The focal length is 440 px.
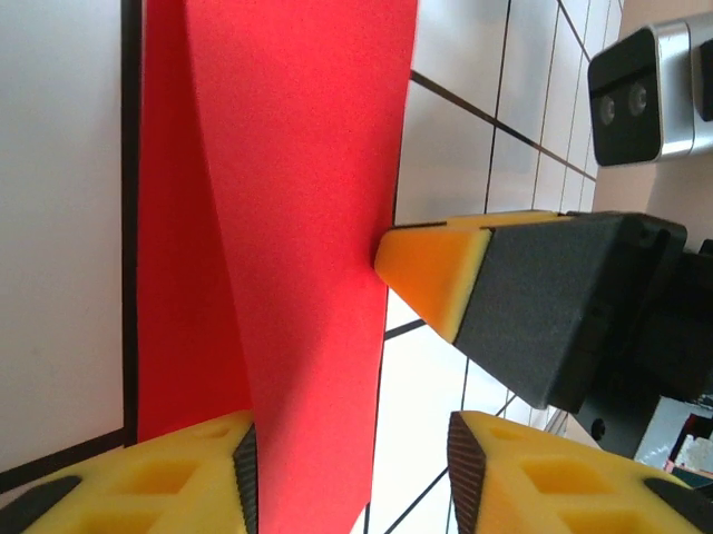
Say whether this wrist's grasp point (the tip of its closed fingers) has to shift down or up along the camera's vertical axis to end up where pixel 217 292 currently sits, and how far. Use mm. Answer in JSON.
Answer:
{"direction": "up", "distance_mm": 29}

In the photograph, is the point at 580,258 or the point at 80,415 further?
the point at 580,258

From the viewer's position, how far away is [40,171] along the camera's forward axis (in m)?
0.073

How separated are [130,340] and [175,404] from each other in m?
0.020

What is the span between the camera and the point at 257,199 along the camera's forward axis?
108mm

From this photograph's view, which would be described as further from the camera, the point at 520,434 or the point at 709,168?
the point at 709,168

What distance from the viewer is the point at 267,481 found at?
5.03 inches

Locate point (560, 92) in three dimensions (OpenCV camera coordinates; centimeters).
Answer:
(16.4, -14.1, 34.8)

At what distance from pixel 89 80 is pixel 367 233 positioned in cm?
9.0

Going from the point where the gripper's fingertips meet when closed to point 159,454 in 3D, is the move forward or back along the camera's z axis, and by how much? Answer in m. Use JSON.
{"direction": "back", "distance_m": 0.022}

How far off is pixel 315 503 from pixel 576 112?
1.330 feet

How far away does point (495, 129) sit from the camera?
242 millimetres

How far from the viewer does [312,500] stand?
0.489 ft

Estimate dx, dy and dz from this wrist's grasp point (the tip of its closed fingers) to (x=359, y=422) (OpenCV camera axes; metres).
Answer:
(0.000, 0.023, 0.072)

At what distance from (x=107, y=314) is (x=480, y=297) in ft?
0.312

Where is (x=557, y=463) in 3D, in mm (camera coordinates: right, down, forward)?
(33, 31, 71)

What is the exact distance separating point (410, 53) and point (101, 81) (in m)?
0.110

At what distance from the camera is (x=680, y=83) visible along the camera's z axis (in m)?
0.129

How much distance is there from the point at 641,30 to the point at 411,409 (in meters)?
0.171

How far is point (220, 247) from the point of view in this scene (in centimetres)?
10.4

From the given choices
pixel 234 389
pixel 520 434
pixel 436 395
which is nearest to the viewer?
pixel 520 434

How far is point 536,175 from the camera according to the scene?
0.324 metres

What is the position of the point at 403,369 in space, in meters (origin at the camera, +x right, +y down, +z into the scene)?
(0.022, 0.044, 0.195)

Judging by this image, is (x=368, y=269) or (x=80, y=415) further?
(x=368, y=269)

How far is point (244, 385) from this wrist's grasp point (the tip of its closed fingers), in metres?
0.037

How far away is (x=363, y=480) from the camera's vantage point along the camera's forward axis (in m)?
0.179

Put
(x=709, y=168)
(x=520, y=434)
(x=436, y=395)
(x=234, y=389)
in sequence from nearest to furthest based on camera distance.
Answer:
(x=520, y=434), (x=234, y=389), (x=709, y=168), (x=436, y=395)
